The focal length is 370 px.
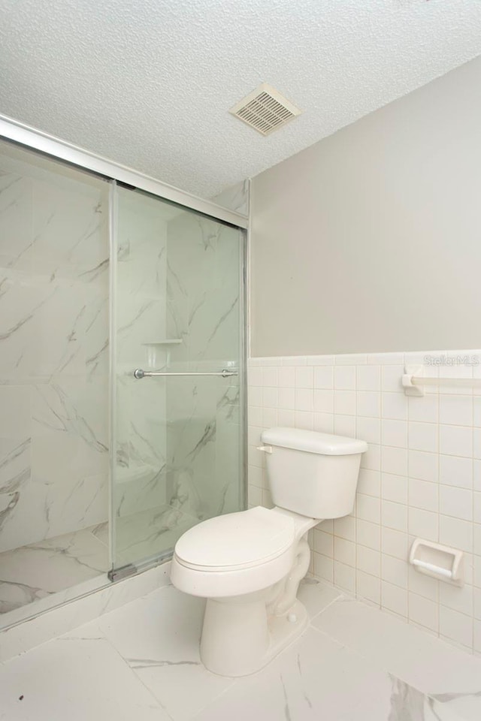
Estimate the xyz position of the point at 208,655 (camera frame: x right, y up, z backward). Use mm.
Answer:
(-103, -955, -1187)

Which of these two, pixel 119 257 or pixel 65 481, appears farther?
pixel 65 481

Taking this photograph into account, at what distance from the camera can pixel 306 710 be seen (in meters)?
1.04

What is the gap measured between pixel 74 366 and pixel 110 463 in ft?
2.64

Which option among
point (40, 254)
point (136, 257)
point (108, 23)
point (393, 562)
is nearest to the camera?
point (108, 23)

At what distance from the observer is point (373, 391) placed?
1474 mm

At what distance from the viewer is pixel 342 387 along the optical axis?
1.58 m

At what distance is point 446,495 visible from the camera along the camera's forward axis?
4.23 feet

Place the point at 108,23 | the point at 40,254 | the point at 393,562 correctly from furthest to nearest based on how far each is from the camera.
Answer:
the point at 40,254 → the point at 393,562 → the point at 108,23

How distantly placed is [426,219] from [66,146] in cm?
137

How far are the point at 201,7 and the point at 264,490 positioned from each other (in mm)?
1914

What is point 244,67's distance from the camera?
1297 mm

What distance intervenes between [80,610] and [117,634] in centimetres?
18

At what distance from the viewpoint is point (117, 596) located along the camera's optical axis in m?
1.50

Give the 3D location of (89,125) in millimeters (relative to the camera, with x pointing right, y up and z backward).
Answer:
(-660, 1028, -1605)

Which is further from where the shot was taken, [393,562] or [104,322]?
[104,322]

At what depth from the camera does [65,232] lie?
211 centimetres

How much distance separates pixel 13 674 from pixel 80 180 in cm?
190

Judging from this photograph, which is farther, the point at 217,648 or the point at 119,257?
the point at 119,257

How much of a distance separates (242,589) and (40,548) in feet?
4.65

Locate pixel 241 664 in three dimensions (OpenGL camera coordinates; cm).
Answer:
(0, -96, -116)

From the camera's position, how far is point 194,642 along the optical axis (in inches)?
51.1

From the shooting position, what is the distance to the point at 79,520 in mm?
2135
